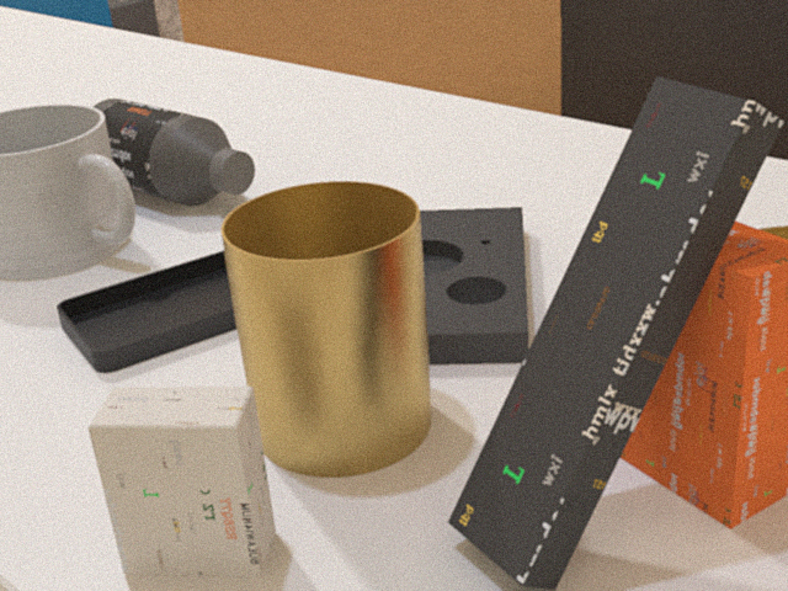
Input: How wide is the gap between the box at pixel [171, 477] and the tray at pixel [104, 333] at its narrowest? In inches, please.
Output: Roughly 5.4 inches.
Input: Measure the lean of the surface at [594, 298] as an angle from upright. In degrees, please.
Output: Roughly 34°.
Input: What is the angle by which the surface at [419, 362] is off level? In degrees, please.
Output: Roughly 89°.
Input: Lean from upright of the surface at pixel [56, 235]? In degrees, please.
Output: Roughly 4°.
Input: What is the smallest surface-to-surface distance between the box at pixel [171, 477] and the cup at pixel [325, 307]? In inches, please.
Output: Roughly 1.5 inches.
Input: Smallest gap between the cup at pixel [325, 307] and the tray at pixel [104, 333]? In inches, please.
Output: Roughly 3.0 inches.
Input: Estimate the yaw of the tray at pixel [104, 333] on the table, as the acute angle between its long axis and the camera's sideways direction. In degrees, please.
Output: Roughly 33°.
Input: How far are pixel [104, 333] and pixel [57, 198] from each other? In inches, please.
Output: Roughly 4.1 inches.
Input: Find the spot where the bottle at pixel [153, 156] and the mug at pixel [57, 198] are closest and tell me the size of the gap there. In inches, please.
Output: Roughly 1.1 inches.
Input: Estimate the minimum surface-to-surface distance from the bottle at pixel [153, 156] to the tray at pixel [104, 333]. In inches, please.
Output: Roughly 2.7 inches.
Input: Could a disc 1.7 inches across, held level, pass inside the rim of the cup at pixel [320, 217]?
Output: Yes.
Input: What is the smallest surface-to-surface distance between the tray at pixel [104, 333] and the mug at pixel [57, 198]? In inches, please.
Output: Roughly 1.5 inches.
